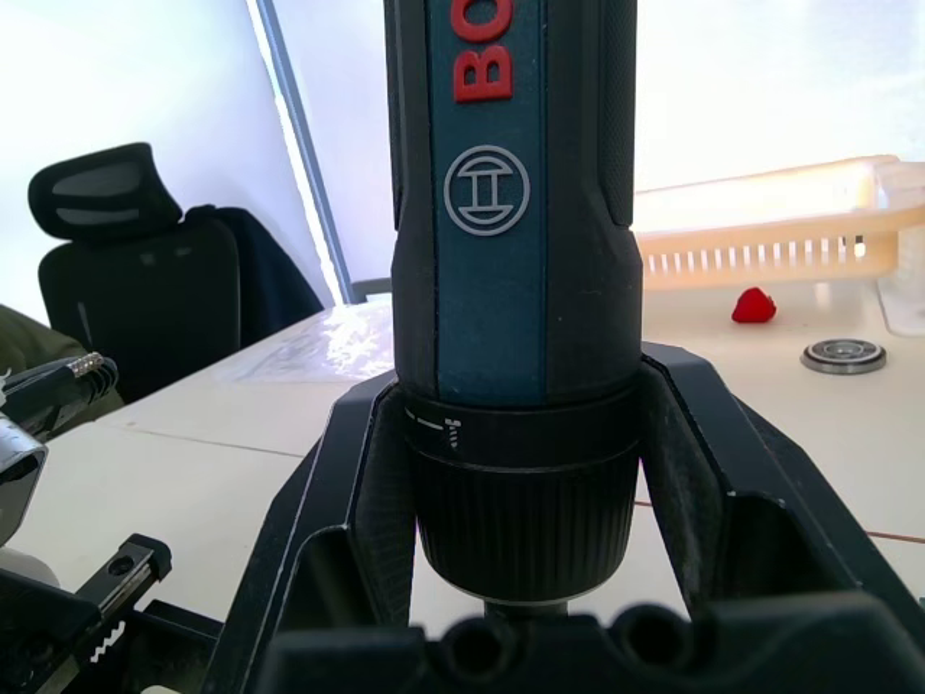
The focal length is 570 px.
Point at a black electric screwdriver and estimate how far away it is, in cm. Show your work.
Pixel: (518, 268)
Endpoints: (395, 309), (641, 303)
Span in the image = √((641 − 395)² + (309 − 303)²) = 246 px
Actual span ≈ 3.5 cm
Depth = focal length × actual span ÷ span in the image = 570 × 3.5 ÷ 246 = 8.1 cm
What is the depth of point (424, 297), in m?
0.079
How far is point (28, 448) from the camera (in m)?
0.114
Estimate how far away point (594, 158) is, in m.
0.073
